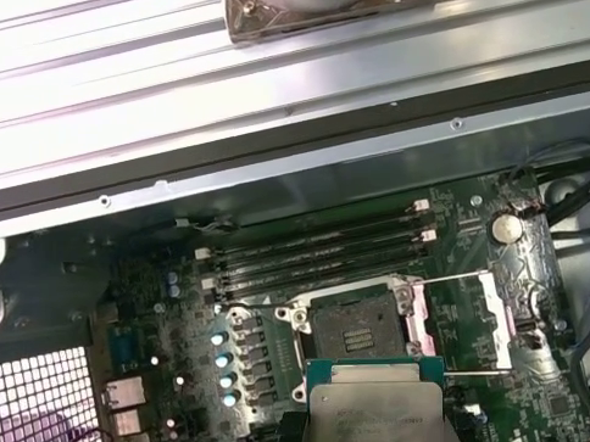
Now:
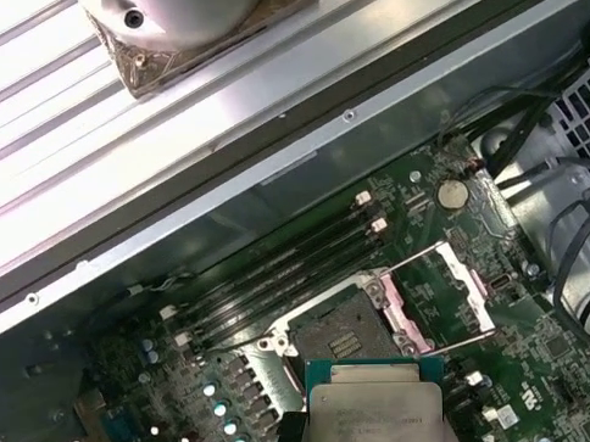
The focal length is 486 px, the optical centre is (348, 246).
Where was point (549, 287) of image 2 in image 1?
[571, 347]
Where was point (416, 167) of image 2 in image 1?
[479, 192]
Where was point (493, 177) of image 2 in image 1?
[549, 224]
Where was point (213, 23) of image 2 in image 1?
out of view
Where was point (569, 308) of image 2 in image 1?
[584, 373]
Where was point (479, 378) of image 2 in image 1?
[477, 411]
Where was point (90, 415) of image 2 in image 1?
[100, 327]
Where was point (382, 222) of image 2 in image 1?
[432, 233]
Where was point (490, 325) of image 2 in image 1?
[507, 365]
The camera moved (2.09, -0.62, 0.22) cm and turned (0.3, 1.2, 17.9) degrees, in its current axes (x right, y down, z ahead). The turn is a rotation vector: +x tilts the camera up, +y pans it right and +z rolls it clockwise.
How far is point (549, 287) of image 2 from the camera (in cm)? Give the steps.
Same point in image 1: (571, 347)
Lens distortion: small
With the camera's turn undone = (571, 347) rotated by (-0.3, -1.2, -17.9) degrees = (579, 277)
Disparity in x = 579 − 549 = 30 px
Pixels from centre = 579 − 348 = 231 px
Depth = (focal length × move right − pixels from centre × move ahead) ÷ disparity = (486 × 2.09 − 231 × 0.22) ÷ 30 = (1015.74 − 50.82) ÷ 30 = 964.92 ÷ 30 = 32.2 cm
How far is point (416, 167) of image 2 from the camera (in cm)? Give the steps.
Same point in image 1: (479, 192)
Lens distortion: small
With the camera's turn undone = (479, 192) rotated by (-0.3, -1.2, -17.9) degrees = (446, 159)
Disparity in x = 446 − 416 = 30 px
Pixels from centre = 446 − 348 = 98 px
Depth = (focal length × move right − pixels from centre × move ahead) ÷ disparity = (486 × 2.09 − 98 × 0.22) ÷ 30 = (1015.74 − 21.56) ÷ 30 = 994.18 ÷ 30 = 33.1 cm
